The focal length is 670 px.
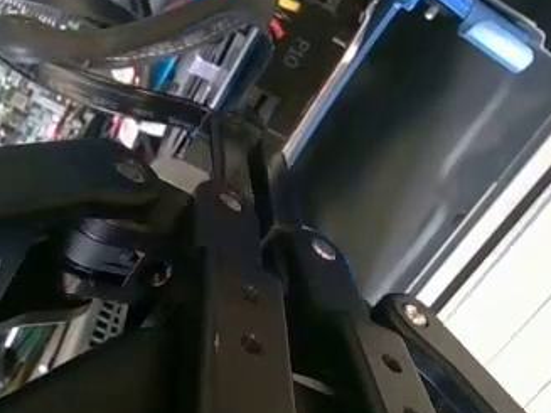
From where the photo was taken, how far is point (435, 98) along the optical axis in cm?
22.9

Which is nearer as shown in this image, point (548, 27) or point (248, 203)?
point (248, 203)

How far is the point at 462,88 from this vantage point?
214mm

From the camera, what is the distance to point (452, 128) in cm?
20.8

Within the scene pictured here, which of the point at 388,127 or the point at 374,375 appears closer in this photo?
the point at 374,375

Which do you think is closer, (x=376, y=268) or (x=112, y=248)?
(x=112, y=248)

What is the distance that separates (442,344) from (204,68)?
12.6 centimetres

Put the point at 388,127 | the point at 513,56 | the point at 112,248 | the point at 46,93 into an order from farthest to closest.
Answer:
the point at 46,93 → the point at 388,127 → the point at 513,56 → the point at 112,248

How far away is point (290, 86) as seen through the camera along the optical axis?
16.1 centimetres

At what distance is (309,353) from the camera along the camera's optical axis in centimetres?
10.5

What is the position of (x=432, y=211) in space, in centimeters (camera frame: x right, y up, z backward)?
(4.4, -0.1, -19.6)

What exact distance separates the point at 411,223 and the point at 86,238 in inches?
4.71

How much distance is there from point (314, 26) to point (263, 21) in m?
0.011

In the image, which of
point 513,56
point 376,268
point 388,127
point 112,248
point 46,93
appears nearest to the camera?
point 112,248

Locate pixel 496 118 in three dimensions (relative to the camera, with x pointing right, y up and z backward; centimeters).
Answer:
(6.0, 2.4, -18.7)

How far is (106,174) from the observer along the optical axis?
4.22 inches

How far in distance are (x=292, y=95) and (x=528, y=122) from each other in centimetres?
5.9

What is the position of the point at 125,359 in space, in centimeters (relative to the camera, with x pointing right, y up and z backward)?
(-1.9, -1.9, -8.4)

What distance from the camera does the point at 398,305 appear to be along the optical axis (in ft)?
0.389

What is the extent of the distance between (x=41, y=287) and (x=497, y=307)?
1.043 feet

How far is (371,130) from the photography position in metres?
0.268

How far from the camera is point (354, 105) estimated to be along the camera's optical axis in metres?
0.297

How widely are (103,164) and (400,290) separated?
0.344 ft
